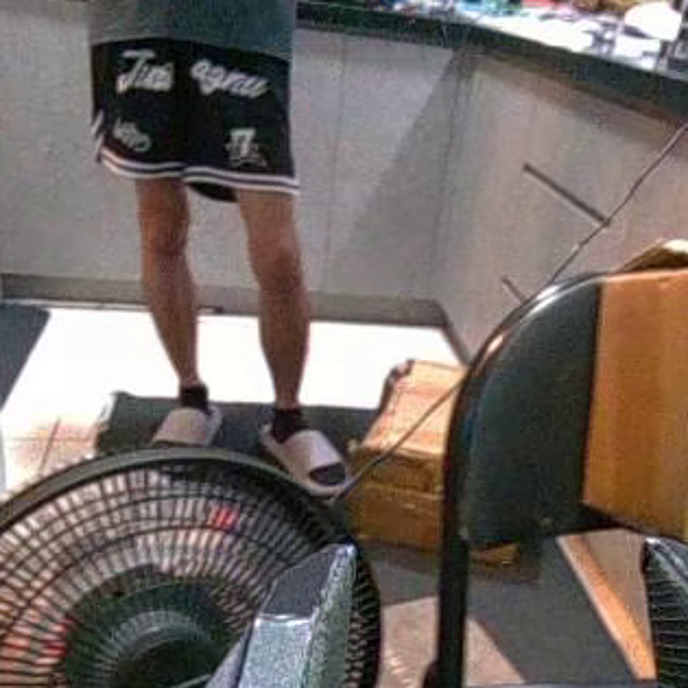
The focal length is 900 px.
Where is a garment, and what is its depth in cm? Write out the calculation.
Location: (158, 92)
Endpoints: (194, 44), (194, 186)
Size in pixels = 186 − 44 = 142 px
Physical size ≈ 20.0 cm
Distance = focal length × physical size ÷ size in pixels = 900 × 20.0 ÷ 142 = 126.8 cm
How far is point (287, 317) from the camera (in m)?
1.434
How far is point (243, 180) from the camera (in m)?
1.345
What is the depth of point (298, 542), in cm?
64.6
